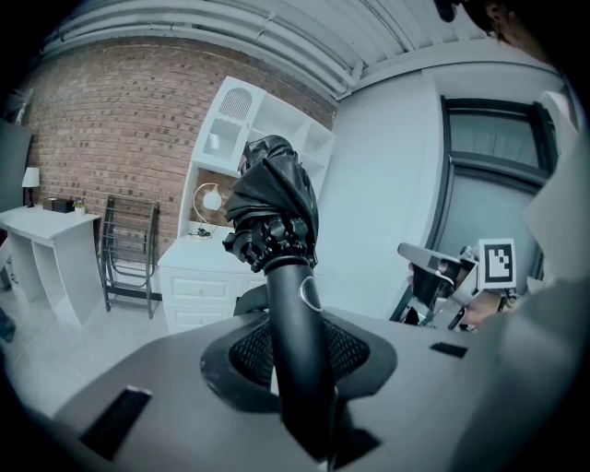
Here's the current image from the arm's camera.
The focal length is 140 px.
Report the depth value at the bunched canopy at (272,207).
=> 10.5 cm
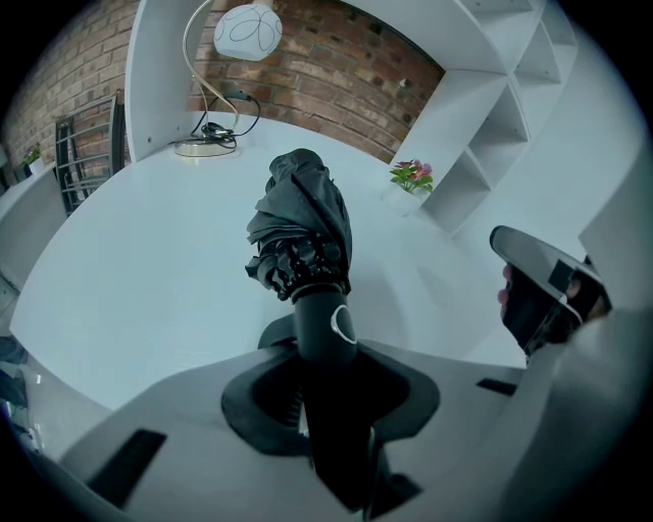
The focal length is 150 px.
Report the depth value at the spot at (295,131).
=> 40.3 cm
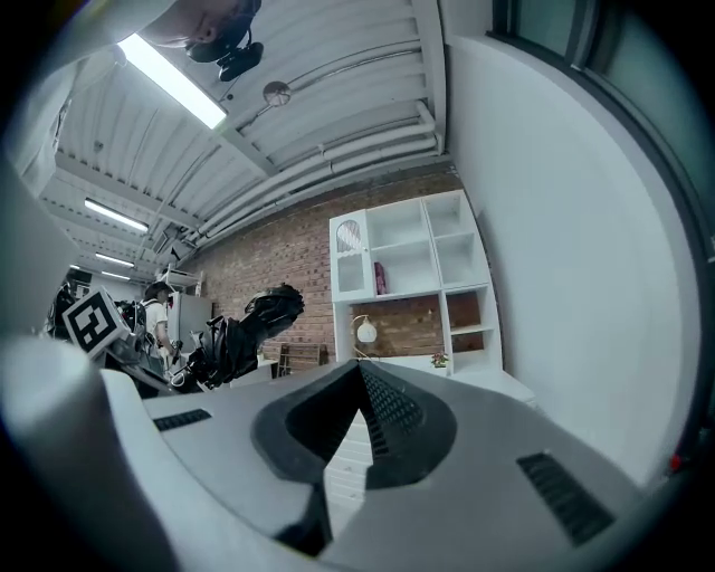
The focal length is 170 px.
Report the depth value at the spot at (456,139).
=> 113.3 cm
